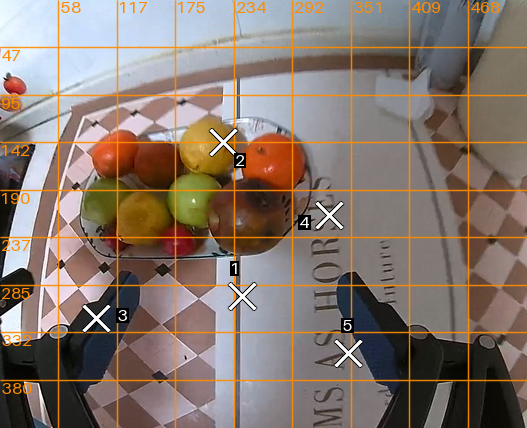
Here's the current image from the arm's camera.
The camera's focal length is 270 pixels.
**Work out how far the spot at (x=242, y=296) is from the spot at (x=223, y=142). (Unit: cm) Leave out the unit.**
15

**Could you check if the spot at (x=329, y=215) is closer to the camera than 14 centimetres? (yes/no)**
No.

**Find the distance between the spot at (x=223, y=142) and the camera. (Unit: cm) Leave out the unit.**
26

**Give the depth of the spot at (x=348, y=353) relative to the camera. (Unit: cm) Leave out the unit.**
23

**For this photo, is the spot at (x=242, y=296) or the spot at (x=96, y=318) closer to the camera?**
spot at (x=96, y=318)

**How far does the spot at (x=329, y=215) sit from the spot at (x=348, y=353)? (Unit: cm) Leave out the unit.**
14

